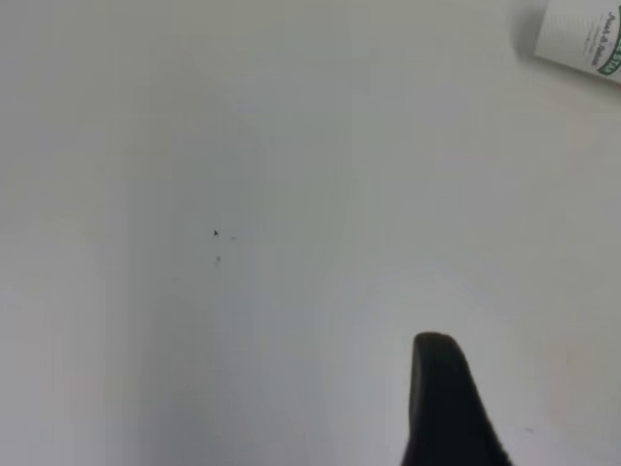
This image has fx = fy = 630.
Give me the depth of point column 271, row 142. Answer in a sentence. Along the camera's viewing axis, point column 271, row 142 is 20.5 inches out.
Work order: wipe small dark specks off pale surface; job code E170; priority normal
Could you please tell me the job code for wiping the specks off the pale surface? E170
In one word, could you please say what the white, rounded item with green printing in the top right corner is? Container
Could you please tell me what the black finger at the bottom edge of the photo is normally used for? Gripping objects
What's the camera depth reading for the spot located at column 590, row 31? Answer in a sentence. The camera's distance to the spot located at column 590, row 31 comes out to 18.9 inches.
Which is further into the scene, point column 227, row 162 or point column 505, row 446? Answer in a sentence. When point column 227, row 162 and point column 505, row 446 are compared by camera distance, the farther is point column 227, row 162.
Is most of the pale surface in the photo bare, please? Yes, mostly bare
